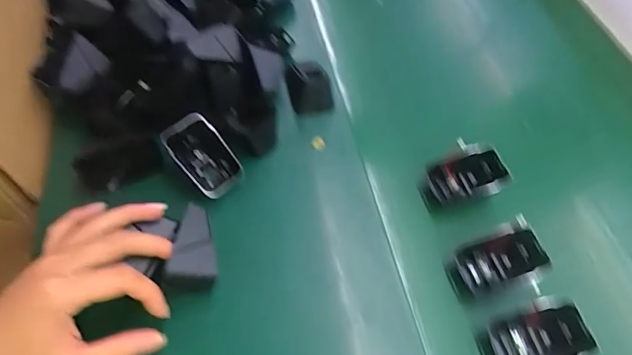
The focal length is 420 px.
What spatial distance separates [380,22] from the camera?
5.050 feet

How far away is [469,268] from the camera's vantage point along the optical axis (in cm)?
35.4

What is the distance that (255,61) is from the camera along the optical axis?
1.379 feet

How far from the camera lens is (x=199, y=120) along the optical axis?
1.263 feet

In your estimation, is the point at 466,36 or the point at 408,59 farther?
the point at 408,59

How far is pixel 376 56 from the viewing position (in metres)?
1.645

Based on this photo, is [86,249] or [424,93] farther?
[424,93]

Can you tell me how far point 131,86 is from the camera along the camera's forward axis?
0.419 metres

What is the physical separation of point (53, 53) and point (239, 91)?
20.5 cm

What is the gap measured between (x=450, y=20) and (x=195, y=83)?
1323mm

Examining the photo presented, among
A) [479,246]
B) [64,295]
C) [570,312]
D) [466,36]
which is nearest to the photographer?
[64,295]

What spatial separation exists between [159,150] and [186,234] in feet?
0.336

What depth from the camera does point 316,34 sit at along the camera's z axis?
53.2 centimetres

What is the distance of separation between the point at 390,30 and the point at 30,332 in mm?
1544

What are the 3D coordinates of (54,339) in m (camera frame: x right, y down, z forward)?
(-0.164, 0.101, 0.261)

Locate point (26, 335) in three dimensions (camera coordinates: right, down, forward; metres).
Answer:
(-0.178, 0.097, 0.256)

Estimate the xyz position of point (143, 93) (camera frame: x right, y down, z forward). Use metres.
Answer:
(-0.172, -0.084, 0.424)

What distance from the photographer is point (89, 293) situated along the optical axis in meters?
0.266

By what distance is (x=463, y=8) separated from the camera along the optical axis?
1439mm

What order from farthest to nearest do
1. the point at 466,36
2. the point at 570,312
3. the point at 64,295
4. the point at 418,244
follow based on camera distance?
the point at 466,36, the point at 418,244, the point at 570,312, the point at 64,295

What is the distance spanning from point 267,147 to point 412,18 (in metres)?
1.322

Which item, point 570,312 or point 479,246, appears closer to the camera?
point 570,312
